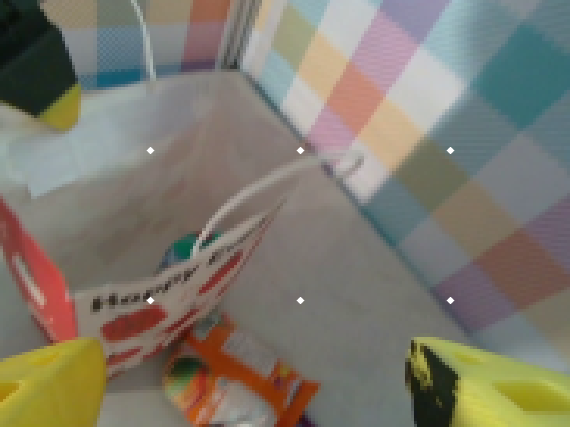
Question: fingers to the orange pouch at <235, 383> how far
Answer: roughly 33.3cm

